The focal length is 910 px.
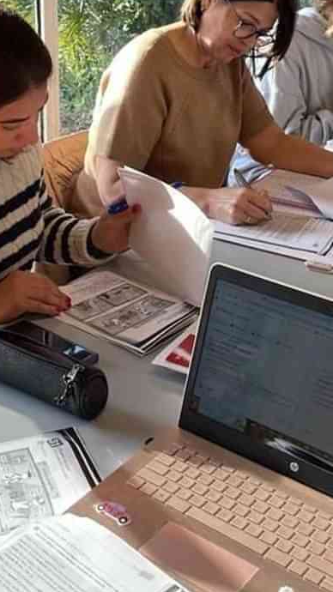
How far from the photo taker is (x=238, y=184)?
82.7 inches

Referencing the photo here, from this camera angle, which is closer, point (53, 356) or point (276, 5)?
point (53, 356)

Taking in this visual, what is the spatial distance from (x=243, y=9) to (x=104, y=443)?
3.23 feet

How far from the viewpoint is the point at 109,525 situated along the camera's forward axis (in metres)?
0.97

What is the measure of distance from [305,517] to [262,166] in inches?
48.5

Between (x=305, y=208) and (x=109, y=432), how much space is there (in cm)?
85

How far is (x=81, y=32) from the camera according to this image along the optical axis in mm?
3109

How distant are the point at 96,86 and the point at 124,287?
1.92 meters

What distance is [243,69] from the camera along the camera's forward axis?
6.55ft

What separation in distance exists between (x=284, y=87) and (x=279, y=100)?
0.04 metres

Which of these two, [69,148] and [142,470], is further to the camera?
[69,148]

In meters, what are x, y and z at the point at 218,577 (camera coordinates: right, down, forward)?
(0.05, 0.27, 0.91)

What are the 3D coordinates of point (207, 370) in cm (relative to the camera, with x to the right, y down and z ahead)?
(5, 8, 108)

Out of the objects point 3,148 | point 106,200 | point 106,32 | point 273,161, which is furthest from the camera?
point 106,32

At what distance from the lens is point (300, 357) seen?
39.6 inches

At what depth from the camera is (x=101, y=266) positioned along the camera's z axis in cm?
160

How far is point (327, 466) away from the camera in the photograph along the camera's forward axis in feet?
3.32

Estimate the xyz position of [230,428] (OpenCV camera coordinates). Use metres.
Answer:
(0.07, 0.15, 1.08)

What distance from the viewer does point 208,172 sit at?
1.99 m

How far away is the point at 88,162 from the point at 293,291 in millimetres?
971

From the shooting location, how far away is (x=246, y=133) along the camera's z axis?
6.77 ft

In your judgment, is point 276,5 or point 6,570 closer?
point 6,570

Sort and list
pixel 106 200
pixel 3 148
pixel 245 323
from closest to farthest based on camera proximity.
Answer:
1. pixel 245 323
2. pixel 3 148
3. pixel 106 200
